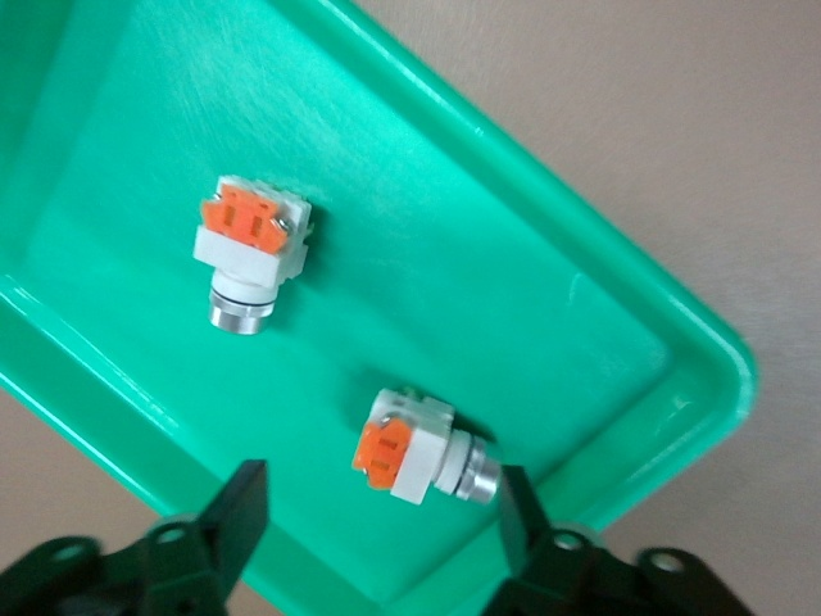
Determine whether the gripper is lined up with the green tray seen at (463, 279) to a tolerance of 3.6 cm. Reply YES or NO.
NO
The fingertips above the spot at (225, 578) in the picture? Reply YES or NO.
YES.
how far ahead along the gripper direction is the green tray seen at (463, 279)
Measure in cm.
Roughly 5.7 cm ahead of the tips.
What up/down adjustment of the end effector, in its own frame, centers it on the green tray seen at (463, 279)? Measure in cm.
Shift 7.2 cm up.
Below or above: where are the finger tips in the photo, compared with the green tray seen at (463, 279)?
The finger tips appear below the green tray seen at (463, 279) in the photo.
